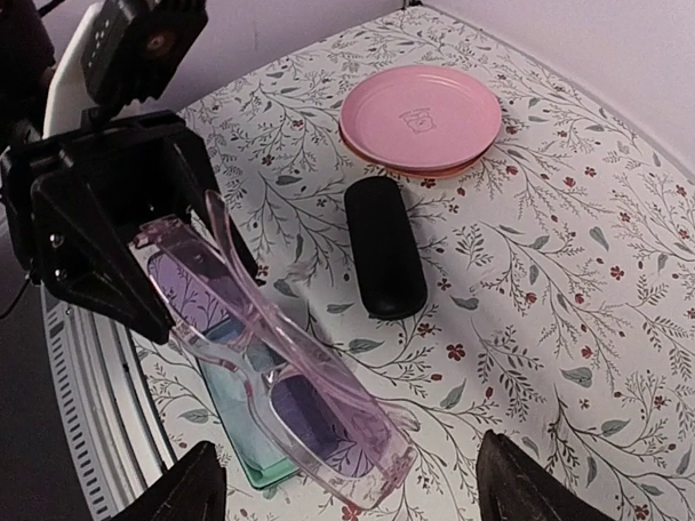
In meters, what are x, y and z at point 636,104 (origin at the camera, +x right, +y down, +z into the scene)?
(0.429, -0.232, 0.438)

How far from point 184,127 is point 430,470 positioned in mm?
305

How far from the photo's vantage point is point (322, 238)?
0.415 m

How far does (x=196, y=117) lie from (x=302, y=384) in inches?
22.20

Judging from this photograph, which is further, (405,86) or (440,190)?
(405,86)

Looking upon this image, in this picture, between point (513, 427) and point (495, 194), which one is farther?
point (495, 194)

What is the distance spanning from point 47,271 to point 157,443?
26.2cm

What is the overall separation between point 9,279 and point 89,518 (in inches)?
15.82

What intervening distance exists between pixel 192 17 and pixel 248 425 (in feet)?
1.047

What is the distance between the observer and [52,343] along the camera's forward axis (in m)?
0.394

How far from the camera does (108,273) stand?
12.7cm

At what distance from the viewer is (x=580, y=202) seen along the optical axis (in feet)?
1.291

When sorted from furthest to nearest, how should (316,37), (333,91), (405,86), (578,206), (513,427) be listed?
(316,37), (333,91), (405,86), (578,206), (513,427)

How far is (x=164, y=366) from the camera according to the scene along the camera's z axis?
0.365m

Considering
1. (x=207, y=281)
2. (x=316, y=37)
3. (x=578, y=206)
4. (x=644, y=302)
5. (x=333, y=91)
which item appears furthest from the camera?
(x=316, y=37)

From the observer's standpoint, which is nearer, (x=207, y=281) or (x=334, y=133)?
(x=207, y=281)

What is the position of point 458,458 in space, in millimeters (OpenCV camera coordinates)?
(93, 165, 288)

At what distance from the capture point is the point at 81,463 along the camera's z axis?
314 millimetres

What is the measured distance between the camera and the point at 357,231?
0.376 meters

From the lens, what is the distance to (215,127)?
0.546 metres

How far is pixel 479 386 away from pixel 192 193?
27.7 centimetres

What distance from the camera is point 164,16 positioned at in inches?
4.05

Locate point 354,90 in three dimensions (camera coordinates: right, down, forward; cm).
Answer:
(1.0, -22.2, 47.9)
